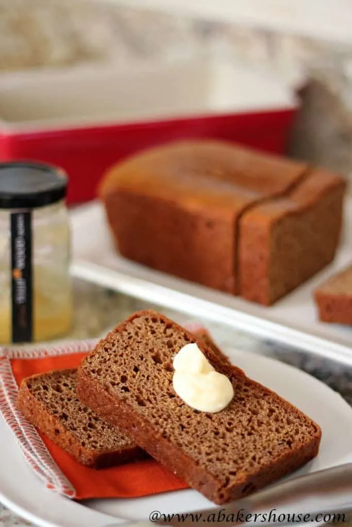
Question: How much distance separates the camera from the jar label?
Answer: roughly 0.680m

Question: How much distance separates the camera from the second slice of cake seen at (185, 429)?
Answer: roughly 0.563m

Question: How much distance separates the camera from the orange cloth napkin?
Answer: roughly 0.556m

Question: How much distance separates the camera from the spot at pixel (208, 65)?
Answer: roughly 1.011m

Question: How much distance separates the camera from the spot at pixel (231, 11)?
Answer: roughly 1.001m

